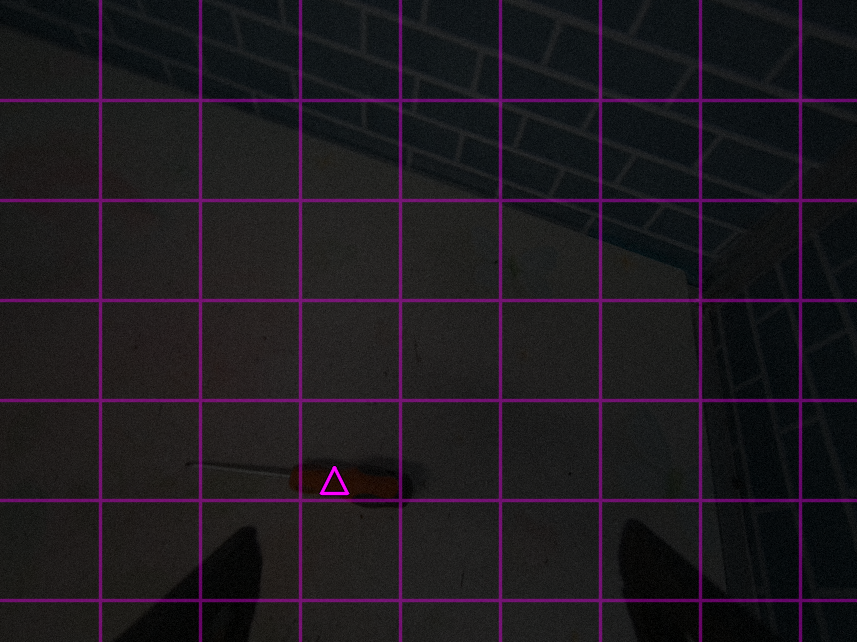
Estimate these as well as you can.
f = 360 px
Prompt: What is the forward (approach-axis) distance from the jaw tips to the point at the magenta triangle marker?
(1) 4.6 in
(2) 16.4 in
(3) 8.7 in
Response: 1

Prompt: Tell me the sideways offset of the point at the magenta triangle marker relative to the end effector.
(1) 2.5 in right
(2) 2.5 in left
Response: 2

